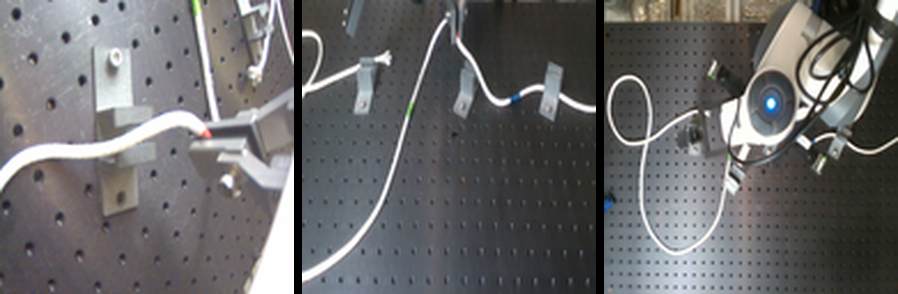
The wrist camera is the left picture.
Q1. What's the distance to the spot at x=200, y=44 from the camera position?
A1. Its depth is about 214 mm.

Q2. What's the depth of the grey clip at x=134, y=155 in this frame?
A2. It's 142 mm away.

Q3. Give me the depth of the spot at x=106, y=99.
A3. 157 mm, roughly.

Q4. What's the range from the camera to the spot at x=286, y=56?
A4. It's 352 mm away.

